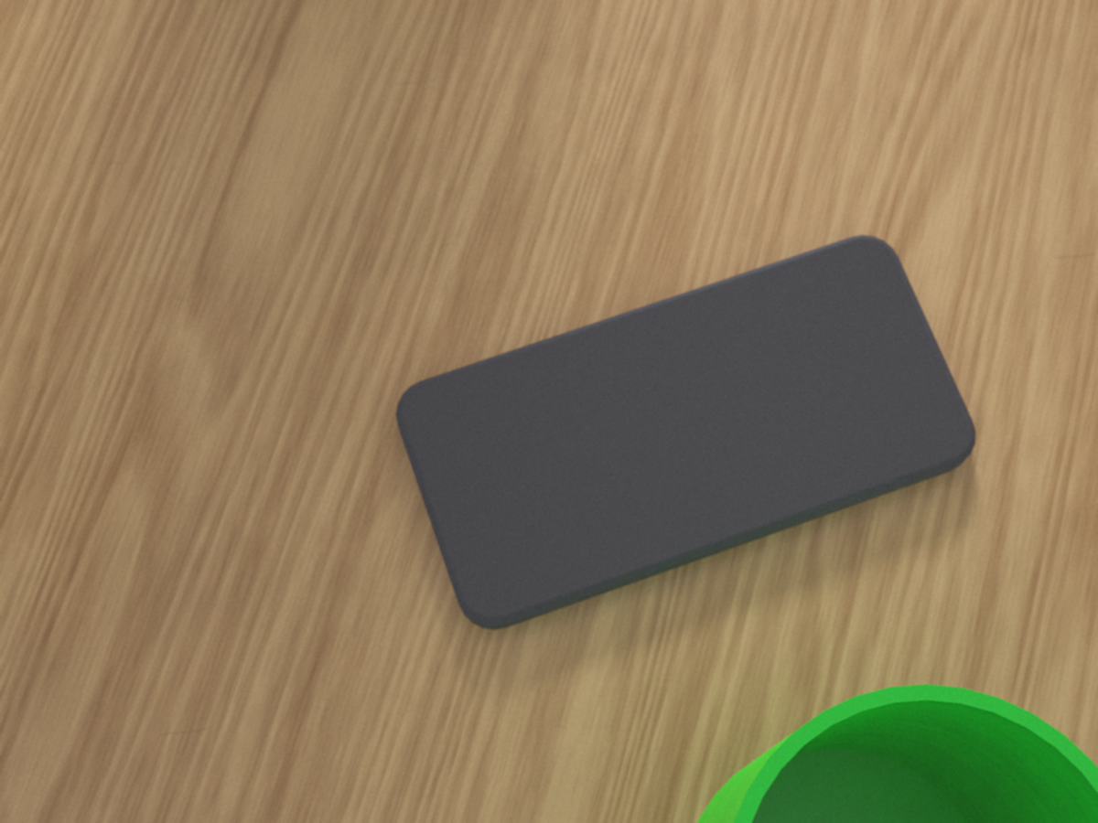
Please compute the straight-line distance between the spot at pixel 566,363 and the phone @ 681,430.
Roughly 3.5 cm.

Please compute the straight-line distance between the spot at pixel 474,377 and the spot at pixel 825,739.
Roughly 13.2 cm.

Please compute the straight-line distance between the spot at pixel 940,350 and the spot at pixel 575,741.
Roughly 14.1 cm.

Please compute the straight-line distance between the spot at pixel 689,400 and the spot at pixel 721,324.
Roughly 2.3 cm.

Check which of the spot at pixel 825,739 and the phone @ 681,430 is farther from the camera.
The phone @ 681,430.

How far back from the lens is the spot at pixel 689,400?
It's about 42.0 cm away.

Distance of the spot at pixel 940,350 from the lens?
Depth: 42.6 cm.

